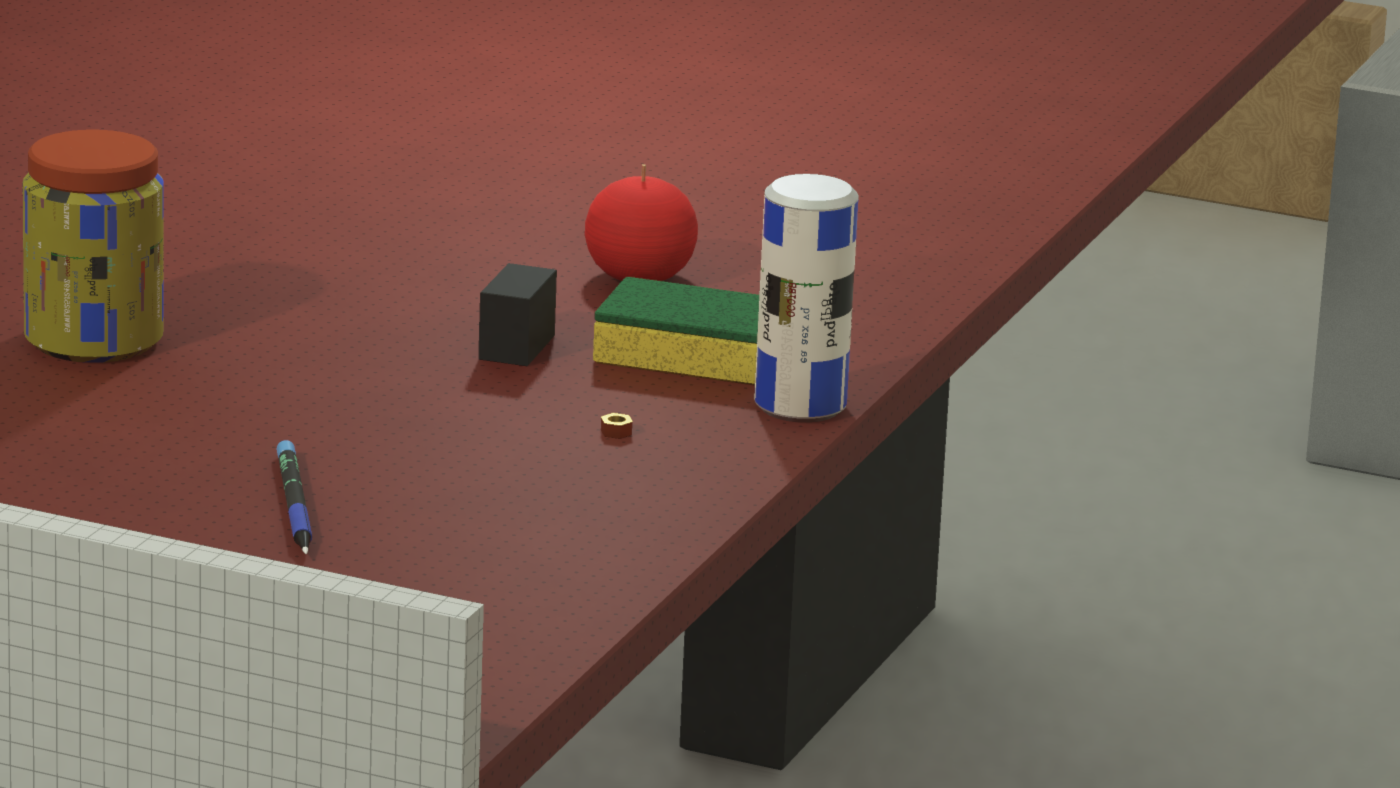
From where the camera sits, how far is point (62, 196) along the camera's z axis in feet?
9.32

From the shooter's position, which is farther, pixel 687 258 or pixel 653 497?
pixel 687 258

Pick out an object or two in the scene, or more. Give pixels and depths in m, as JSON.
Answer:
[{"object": "jar", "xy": [93, 246], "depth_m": 2.847}, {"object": "pen", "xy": [294, 494], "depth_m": 2.685}]

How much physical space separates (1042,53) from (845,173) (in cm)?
31.2

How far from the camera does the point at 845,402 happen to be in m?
2.85

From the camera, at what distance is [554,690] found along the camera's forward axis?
8.172 feet

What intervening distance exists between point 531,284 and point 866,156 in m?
0.44

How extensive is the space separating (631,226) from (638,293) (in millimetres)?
82

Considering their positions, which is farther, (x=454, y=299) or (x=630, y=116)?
(x=630, y=116)

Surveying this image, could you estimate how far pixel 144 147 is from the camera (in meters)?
2.87

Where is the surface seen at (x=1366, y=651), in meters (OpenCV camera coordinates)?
(0.645, 0.249, 4.821)

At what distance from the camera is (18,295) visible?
9.765 feet

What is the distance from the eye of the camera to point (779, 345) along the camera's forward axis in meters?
2.82

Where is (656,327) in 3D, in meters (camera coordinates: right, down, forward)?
(-0.025, -0.039, 2.891)

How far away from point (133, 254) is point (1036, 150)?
71.2cm

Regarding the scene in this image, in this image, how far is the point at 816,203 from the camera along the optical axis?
278.9 cm

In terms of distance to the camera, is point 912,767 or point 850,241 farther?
point 912,767

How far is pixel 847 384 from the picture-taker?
2849mm
